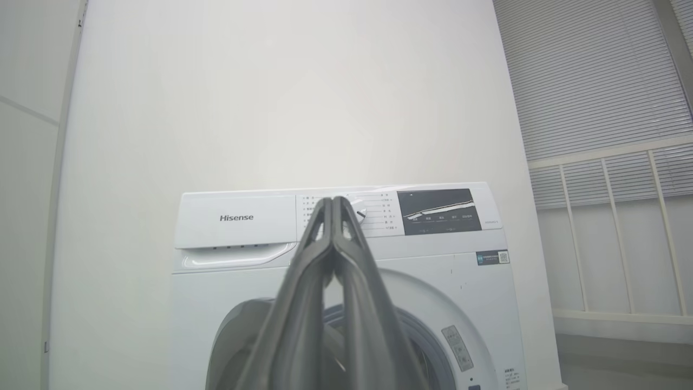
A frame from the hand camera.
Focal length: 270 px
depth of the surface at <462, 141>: 1.21 m
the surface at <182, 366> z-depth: 0.39 m
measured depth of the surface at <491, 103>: 1.28 m
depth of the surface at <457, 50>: 1.31 m
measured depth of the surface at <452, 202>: 0.52 m
